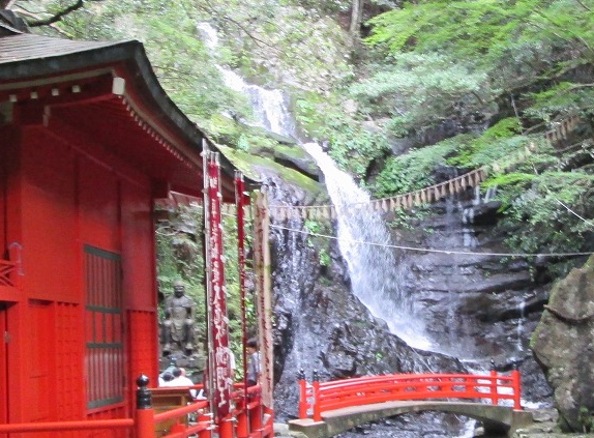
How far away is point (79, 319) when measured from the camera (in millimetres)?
9865

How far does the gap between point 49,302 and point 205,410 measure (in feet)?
5.62

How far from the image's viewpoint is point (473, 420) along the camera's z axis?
2660 centimetres

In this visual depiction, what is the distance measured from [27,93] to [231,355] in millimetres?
3338

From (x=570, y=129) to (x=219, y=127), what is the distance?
24.6ft

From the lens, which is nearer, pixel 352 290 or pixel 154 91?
pixel 154 91

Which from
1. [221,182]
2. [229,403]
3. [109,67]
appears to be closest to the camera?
[109,67]

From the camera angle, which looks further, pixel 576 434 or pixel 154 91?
pixel 576 434

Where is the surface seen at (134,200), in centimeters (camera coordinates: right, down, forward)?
(-193, -22, 1229)

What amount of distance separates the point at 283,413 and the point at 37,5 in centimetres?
1180

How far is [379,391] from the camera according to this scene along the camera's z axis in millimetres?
22534

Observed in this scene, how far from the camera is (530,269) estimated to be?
26.9 metres

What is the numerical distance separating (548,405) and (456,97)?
7.91m

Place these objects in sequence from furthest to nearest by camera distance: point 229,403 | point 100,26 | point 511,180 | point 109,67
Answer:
point 511,180, point 100,26, point 229,403, point 109,67

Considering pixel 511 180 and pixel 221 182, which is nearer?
pixel 221 182

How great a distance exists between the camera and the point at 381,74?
2284 centimetres

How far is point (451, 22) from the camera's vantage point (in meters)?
19.3

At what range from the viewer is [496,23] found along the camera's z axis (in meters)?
19.0

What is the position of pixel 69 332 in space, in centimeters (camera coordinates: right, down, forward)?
(-210, 106, 963)

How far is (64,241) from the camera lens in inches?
375

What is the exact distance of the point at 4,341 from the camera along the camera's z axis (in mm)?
8211

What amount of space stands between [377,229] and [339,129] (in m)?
4.92

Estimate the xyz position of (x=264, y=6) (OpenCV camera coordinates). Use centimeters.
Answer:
(-48, -324, 1547)
